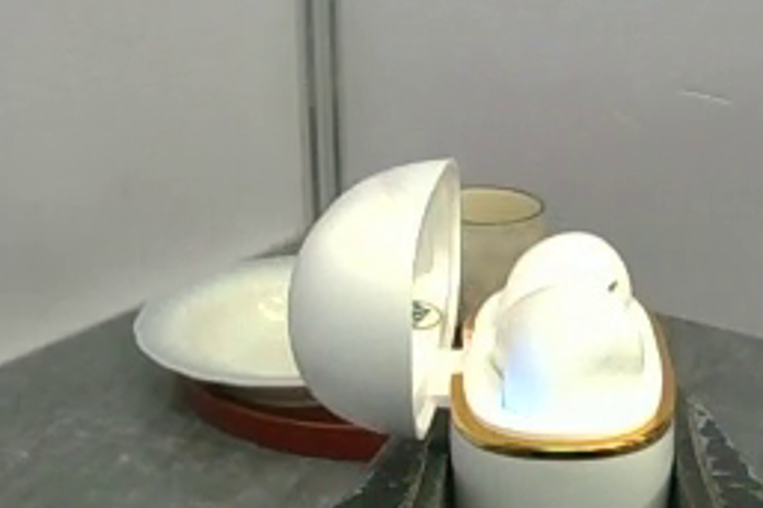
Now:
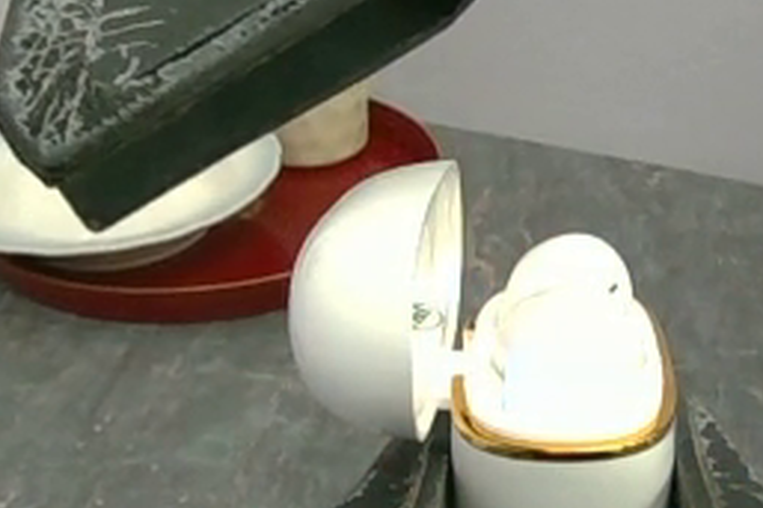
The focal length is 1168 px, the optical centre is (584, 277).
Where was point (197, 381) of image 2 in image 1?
out of view
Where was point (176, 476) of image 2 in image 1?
out of view
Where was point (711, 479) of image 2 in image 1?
on the gripper
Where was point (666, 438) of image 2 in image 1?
moved
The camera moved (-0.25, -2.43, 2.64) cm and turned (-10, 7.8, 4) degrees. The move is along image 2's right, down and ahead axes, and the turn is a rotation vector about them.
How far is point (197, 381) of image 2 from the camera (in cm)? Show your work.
Match in image 1: out of view, so can't triangulate
Estimated depth ~ 60.4 cm
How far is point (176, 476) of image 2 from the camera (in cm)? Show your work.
Match in image 1: out of view, so can't triangulate
Estimated depth ~ 54.0 cm
